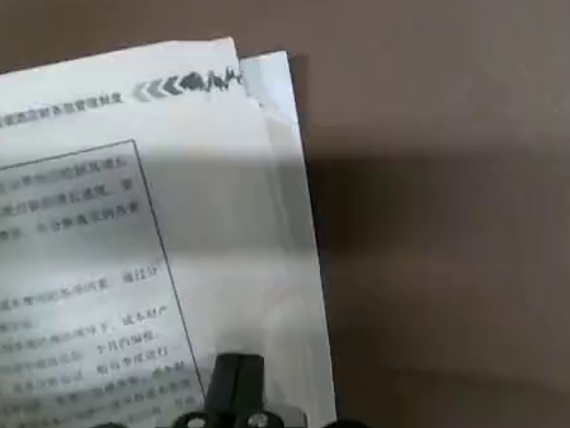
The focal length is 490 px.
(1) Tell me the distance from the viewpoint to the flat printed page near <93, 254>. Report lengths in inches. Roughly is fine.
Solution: around 6 inches
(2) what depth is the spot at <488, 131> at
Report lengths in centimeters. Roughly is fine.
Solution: around 13 centimeters
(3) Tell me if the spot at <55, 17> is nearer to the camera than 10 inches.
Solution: yep
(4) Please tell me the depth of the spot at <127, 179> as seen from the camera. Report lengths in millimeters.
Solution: around 145 millimeters
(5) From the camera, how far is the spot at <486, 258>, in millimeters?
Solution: around 136 millimeters
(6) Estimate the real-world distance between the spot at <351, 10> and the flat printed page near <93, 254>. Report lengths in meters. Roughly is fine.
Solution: around 0.10 meters
